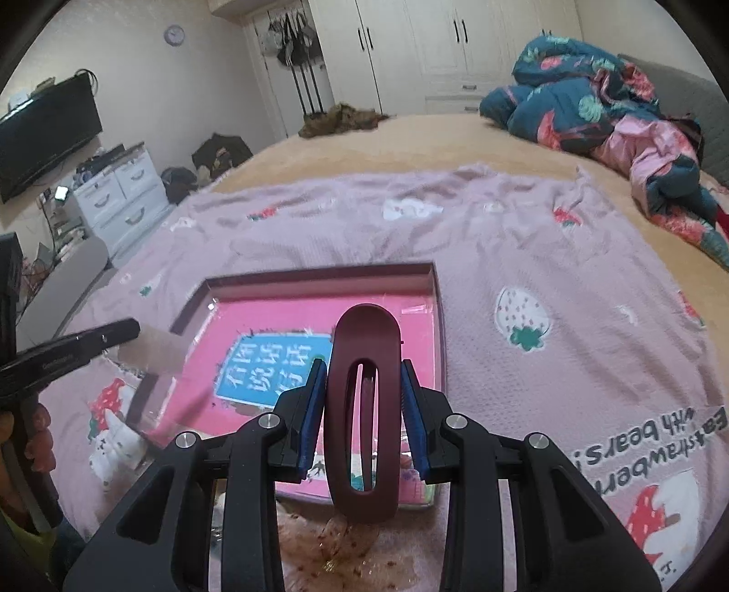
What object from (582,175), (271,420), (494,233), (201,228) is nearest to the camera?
(271,420)

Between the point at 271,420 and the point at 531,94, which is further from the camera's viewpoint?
the point at 531,94

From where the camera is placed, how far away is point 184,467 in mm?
52

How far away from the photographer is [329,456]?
0.098 meters

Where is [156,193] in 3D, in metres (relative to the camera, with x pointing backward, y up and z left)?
(-1.190, 0.603, 1.174)

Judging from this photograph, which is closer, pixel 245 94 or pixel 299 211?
pixel 299 211

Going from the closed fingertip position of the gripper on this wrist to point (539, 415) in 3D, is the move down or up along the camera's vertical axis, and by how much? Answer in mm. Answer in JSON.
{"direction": "down", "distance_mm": 54}

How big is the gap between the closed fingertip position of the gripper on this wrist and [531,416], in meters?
0.147

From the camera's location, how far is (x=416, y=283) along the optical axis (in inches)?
11.50

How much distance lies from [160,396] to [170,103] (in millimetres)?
2406

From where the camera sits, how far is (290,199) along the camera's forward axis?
1.765ft

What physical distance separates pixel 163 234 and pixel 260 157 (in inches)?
27.06

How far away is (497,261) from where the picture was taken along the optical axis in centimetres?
29.6

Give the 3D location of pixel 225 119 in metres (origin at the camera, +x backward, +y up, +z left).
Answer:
(-2.037, 1.719, 1.305)

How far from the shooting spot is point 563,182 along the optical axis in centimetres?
43.1

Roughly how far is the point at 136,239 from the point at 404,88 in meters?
2.263

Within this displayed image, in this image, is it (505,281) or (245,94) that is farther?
(245,94)

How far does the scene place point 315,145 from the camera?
1.016 metres

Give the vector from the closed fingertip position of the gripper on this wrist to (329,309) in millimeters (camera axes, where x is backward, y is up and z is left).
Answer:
(-177, 25, 37)

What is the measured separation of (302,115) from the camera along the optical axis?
2.679 m

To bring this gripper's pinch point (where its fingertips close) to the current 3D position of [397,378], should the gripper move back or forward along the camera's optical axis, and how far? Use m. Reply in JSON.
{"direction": "back", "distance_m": 0.021}

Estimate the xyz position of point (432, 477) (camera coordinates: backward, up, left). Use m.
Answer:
(-0.065, -0.050, -0.020)

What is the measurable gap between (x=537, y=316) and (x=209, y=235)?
0.581 metres

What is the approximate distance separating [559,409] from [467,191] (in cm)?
38.4

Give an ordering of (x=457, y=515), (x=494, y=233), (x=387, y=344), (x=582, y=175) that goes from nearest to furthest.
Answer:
1. (x=457, y=515)
2. (x=387, y=344)
3. (x=494, y=233)
4. (x=582, y=175)

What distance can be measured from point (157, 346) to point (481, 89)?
2.621m

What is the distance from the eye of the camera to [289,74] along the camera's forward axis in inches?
90.65
